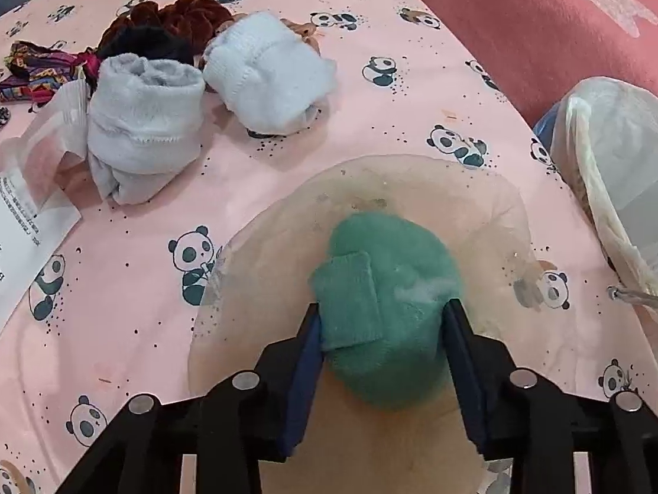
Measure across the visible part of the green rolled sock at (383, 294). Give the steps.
Actual span ≈ 6.6 cm
Endpoints: (364, 401), (398, 217)
Span in the image = √((398 - 364)² + (401 - 217)²) = 187 px
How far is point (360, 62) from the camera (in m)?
0.224
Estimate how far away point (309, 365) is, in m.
0.095
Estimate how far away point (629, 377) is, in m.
0.156
